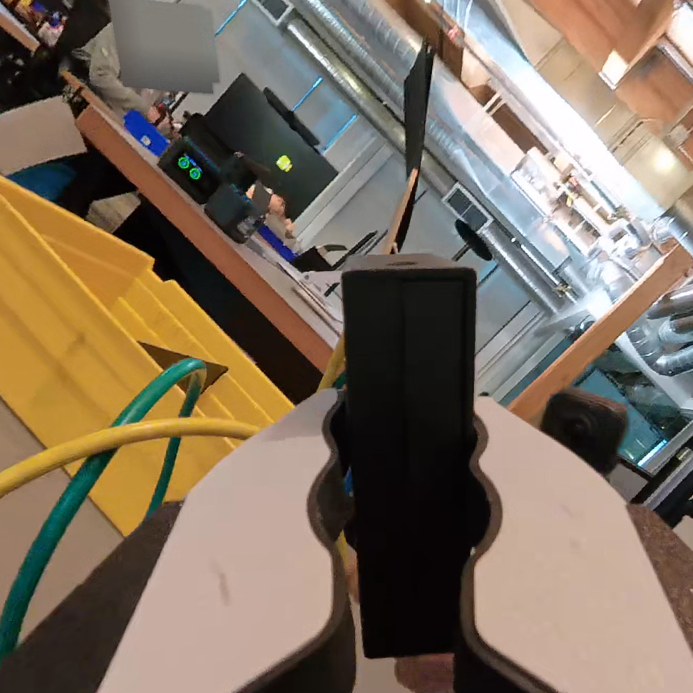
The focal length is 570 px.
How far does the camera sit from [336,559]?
78 mm

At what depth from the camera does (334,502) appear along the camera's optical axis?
102 millimetres

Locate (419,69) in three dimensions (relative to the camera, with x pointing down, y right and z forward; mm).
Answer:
(-539, 162, 1286)

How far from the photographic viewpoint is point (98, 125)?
0.786 m

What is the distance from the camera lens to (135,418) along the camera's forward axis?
0.206 metres

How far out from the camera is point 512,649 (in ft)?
0.204

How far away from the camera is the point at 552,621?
65mm

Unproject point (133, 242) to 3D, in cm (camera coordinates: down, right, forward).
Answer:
(-13.1, -29.4, 90.0)

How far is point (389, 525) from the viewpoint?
0.111 metres

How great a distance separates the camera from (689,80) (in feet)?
12.689

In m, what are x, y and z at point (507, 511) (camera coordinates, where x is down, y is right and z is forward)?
(0.027, 0.026, 0.085)

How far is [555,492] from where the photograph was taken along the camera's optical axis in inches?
3.50
